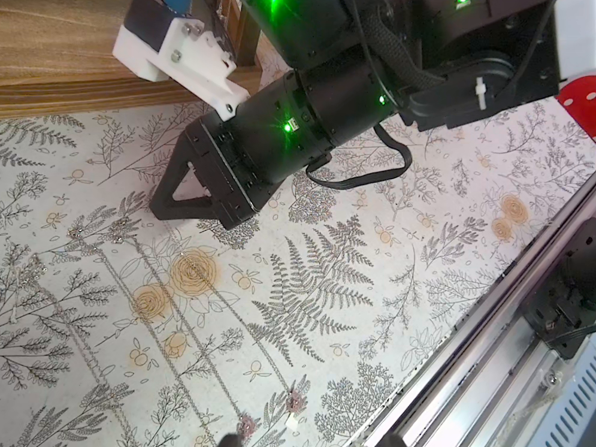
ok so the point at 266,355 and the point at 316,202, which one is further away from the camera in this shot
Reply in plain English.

The more distant is the point at 316,202.

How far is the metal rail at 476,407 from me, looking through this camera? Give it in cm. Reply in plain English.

I'd say 36.3 cm.

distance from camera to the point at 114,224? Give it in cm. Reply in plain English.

I'd say 34.7 cm.

